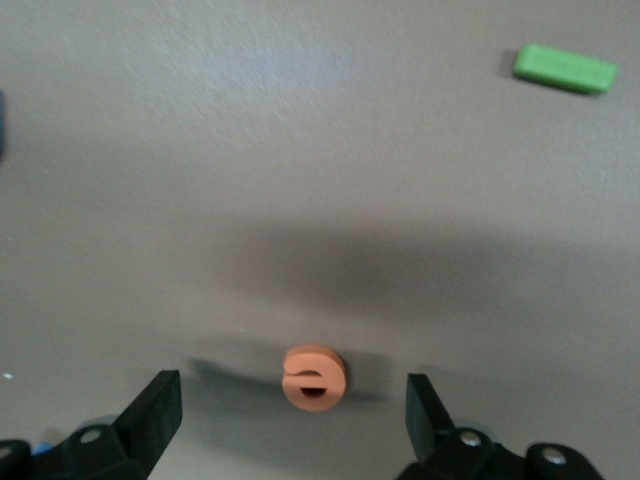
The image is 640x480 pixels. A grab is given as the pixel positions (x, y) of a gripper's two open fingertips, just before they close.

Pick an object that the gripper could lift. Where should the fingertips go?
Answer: [[258, 369], [372, 376]]

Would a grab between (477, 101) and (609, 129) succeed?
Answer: No

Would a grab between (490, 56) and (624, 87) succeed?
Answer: Yes

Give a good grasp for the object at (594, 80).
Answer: [[541, 119], [573, 23]]

